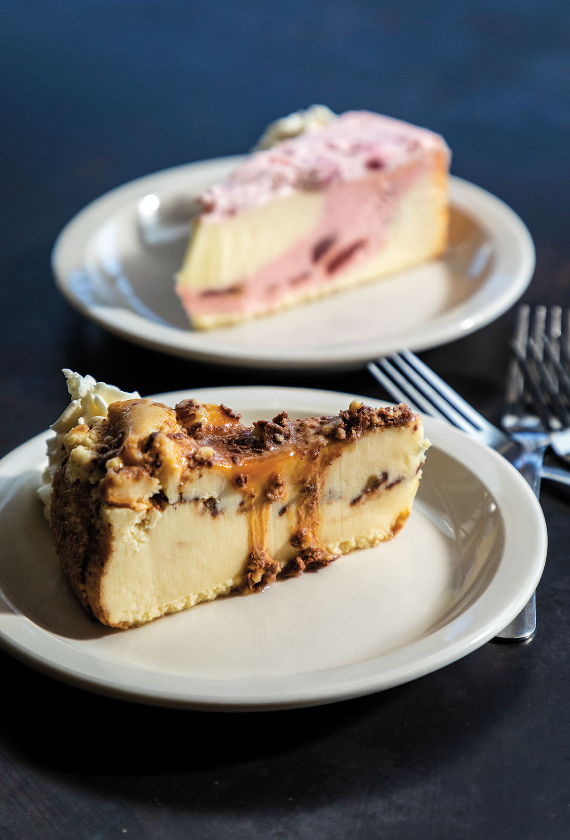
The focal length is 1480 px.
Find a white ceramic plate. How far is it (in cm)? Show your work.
Pixel: (308, 328)
Endpoints: (55, 275), (519, 291)
Size in the image = sqrt((519 - 55)^2 + (291 - 275)^2) = 464 px
Physical size ≈ 18.0 cm
Depth = focal length * physical size / size in the image = 1480 * 18.0 / 464 = 57.4 cm
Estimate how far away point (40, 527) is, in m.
0.409
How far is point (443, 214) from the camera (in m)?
0.622
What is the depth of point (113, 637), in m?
0.377
